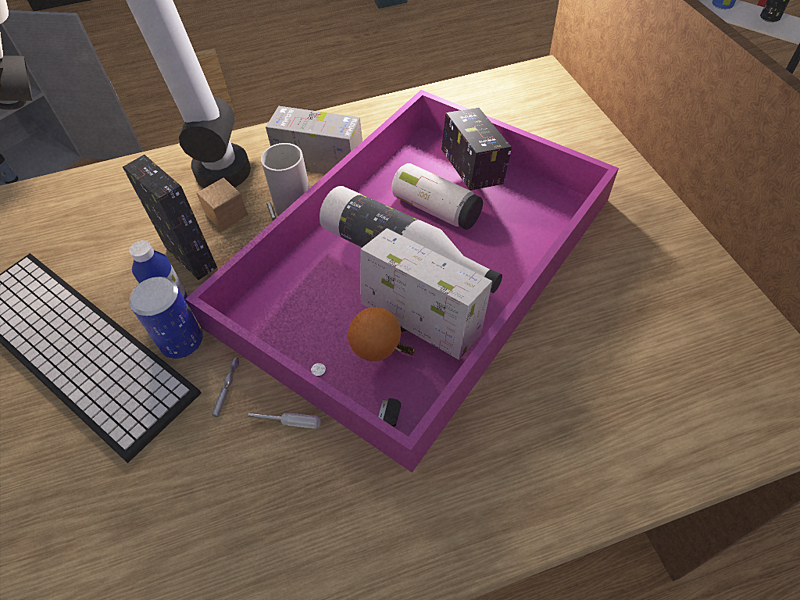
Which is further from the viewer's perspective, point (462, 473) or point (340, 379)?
point (340, 379)

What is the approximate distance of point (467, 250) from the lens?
1.000m

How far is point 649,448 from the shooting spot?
2.594 feet

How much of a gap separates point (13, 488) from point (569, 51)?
49.15 inches

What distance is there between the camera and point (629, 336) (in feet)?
2.932

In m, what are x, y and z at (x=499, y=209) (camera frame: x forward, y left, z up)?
(1.052, -0.174, 0.158)

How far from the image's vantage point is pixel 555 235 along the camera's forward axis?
3.321 feet

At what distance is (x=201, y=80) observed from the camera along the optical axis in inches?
38.13

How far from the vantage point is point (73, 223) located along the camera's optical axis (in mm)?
1076

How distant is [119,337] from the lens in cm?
90.6

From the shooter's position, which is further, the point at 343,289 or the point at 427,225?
the point at 343,289

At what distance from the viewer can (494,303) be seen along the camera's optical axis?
93.4 centimetres

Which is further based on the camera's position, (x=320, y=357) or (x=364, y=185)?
(x=364, y=185)

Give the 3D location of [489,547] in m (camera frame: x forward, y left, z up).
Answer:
(0.726, -0.108, -0.299)

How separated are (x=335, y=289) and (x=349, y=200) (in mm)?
143

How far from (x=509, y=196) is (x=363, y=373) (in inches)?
16.98

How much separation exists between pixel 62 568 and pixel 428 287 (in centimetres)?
56.8
